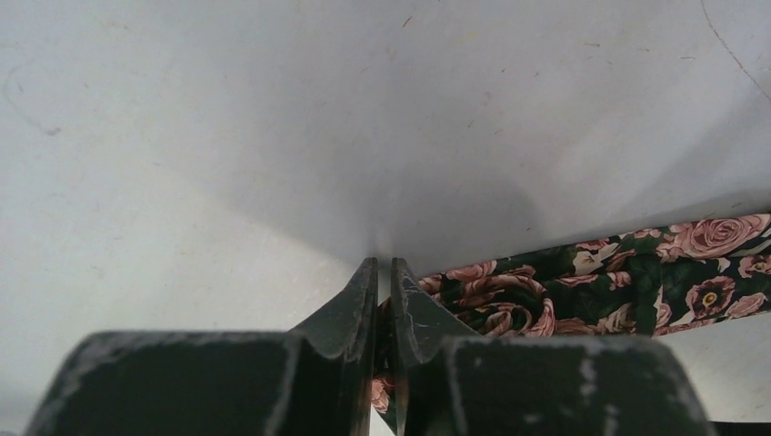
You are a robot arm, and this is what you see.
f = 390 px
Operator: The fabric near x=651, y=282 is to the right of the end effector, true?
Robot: yes
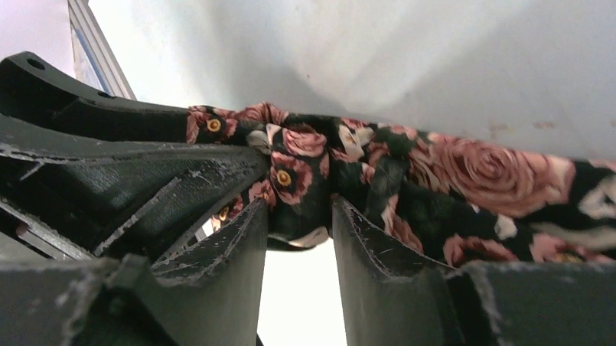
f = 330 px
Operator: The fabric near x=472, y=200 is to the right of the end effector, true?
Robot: yes
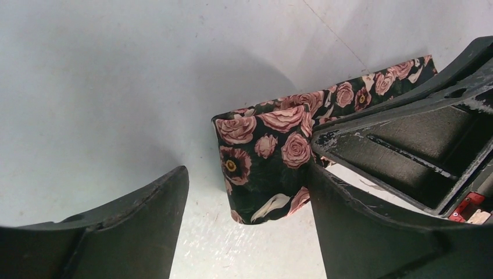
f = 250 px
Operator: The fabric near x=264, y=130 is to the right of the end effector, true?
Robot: yes
